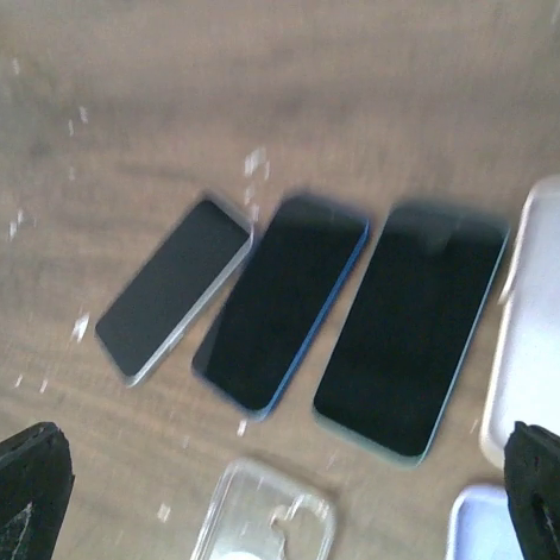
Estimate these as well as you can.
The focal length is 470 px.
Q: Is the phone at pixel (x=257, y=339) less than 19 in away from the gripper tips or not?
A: Yes.
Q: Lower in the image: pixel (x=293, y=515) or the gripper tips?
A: Pixel (x=293, y=515).
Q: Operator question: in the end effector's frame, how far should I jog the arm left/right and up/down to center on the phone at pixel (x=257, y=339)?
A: Left by 0.8 in; down by 3.5 in.
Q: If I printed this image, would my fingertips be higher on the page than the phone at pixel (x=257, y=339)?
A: No.
